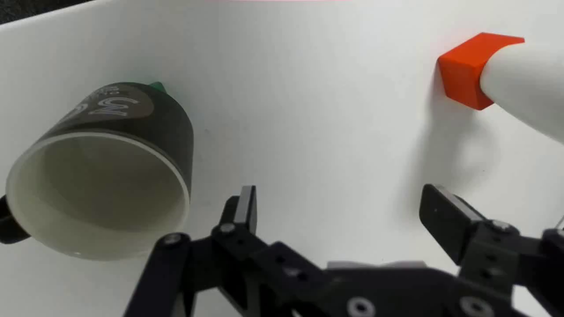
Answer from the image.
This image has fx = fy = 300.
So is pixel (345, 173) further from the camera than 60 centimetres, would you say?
Nope
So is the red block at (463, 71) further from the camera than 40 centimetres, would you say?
Nope
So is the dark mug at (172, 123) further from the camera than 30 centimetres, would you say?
Nope
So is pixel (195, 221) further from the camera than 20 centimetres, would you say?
Yep
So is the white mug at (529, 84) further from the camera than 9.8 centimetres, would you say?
Yep
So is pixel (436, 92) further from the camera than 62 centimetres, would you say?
Nope
